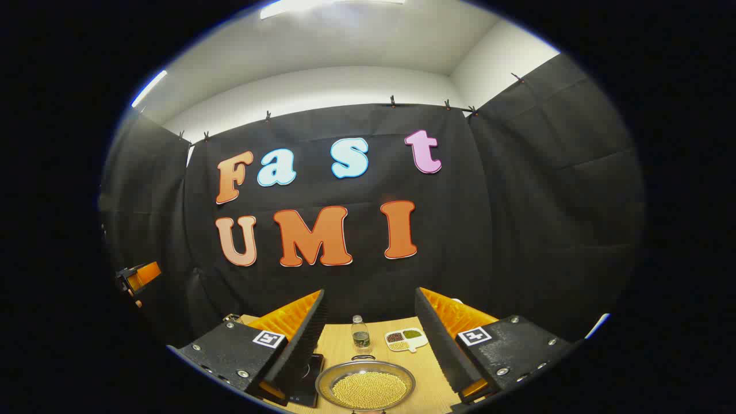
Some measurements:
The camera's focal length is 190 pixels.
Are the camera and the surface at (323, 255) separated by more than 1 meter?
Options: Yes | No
No
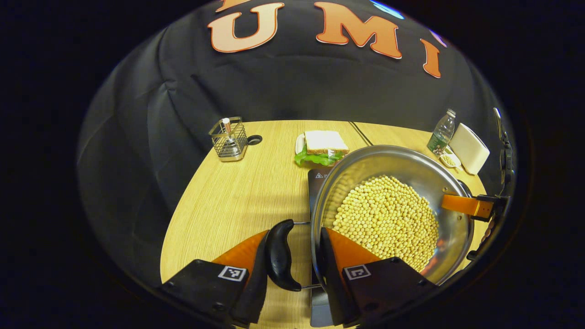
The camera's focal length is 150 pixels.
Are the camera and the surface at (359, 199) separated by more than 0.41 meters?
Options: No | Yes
No
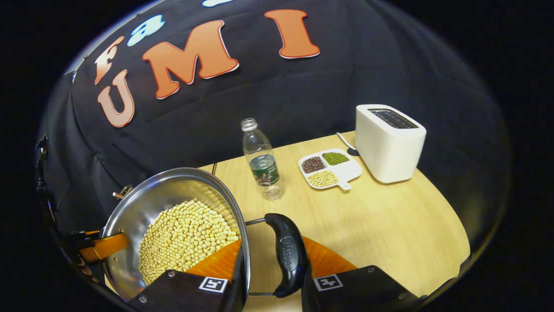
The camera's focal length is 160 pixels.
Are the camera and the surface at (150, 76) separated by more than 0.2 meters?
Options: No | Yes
Yes
